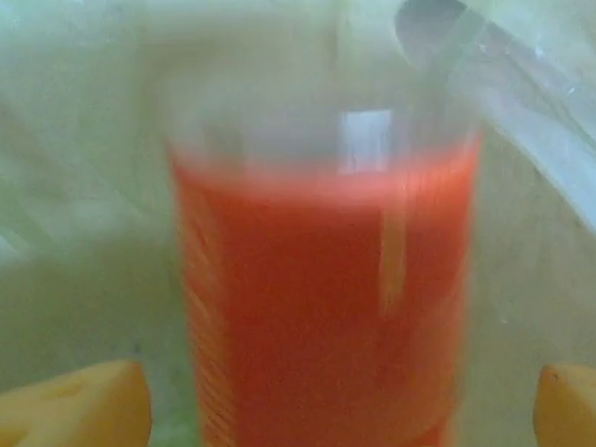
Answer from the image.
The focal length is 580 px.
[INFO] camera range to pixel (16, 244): 23 cm.
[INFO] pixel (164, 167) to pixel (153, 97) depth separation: 3 cm.
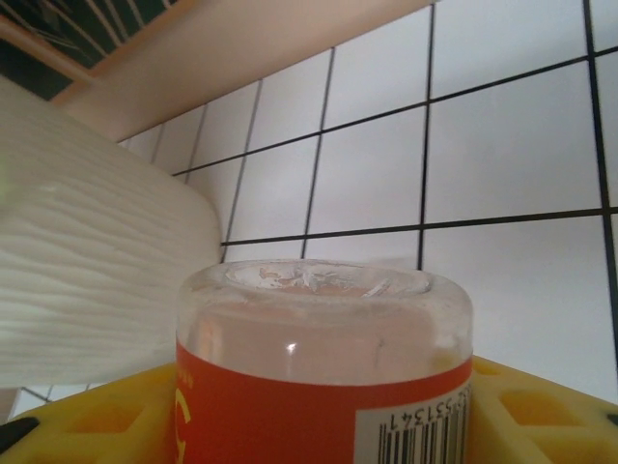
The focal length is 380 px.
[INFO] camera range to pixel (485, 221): 23 cm.
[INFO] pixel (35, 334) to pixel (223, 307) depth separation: 19 cm.
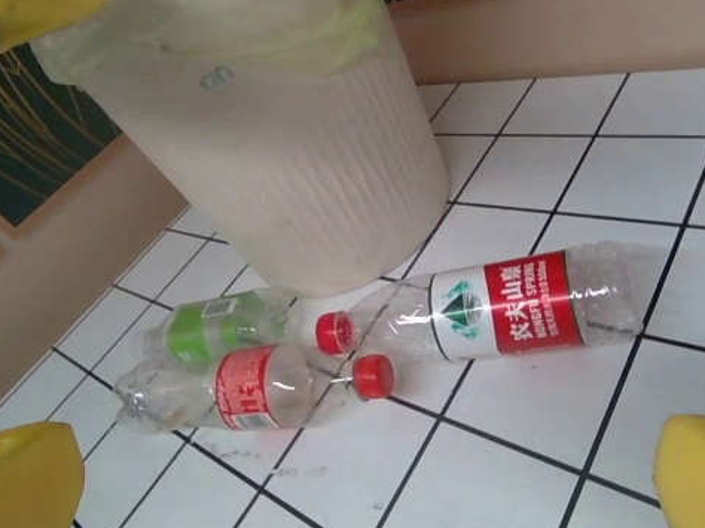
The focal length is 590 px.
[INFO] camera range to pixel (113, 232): 81 cm.
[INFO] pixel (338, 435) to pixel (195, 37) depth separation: 8 cm.
